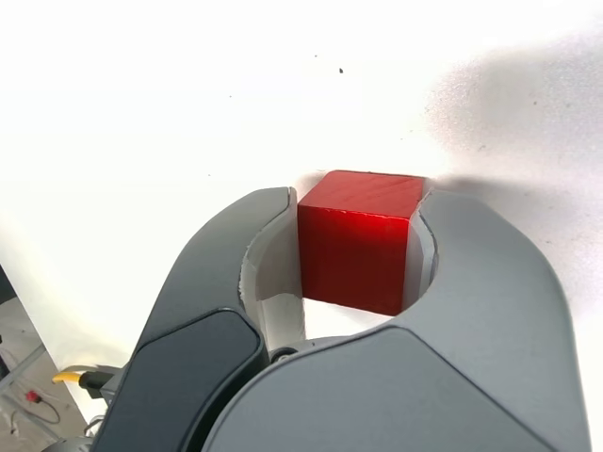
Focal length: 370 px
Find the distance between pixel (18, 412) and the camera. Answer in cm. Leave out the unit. 238.4
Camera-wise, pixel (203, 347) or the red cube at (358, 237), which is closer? pixel (203, 347)
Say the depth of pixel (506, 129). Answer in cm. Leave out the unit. 13.6
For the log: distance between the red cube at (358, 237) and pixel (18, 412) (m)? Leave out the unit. 3.170
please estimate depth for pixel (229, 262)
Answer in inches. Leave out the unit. 3.4
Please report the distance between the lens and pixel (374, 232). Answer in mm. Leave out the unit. 113
